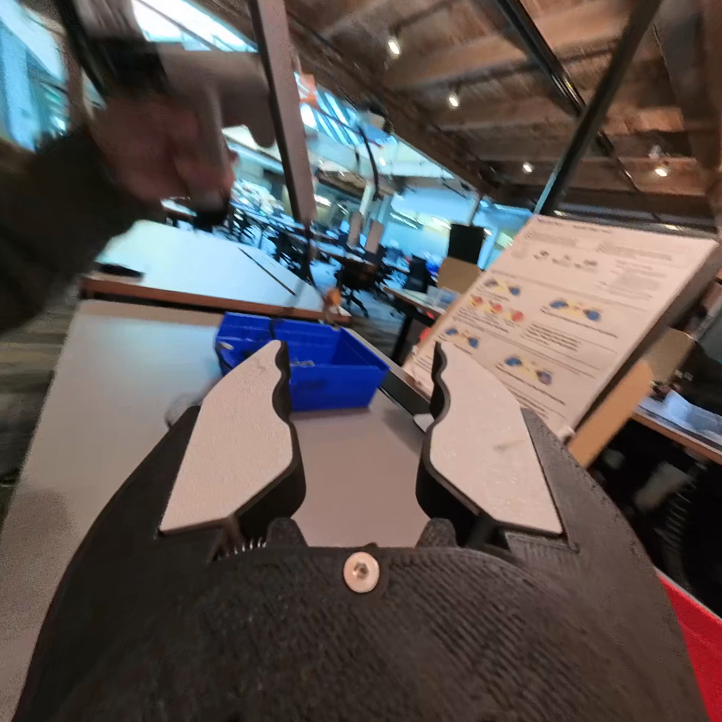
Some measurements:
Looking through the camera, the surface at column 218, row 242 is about 1.72 m away.
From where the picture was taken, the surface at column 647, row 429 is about 1.34 m away.
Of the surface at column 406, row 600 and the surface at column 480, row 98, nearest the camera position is the surface at column 406, row 600.
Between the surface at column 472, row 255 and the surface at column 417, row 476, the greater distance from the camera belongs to the surface at column 472, row 255.
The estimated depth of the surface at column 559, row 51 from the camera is 2.96 m.
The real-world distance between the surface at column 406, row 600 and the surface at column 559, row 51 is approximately 4.65 m.
